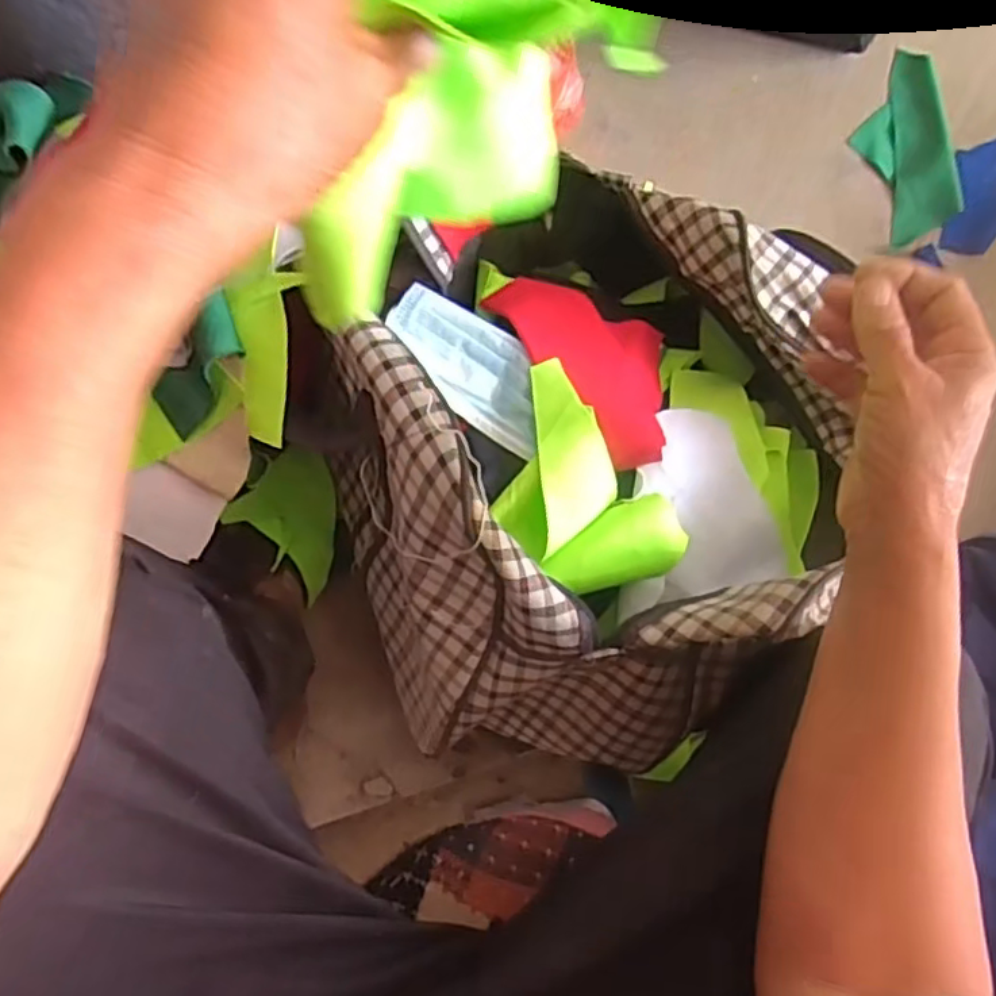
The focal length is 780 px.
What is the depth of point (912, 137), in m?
0.765
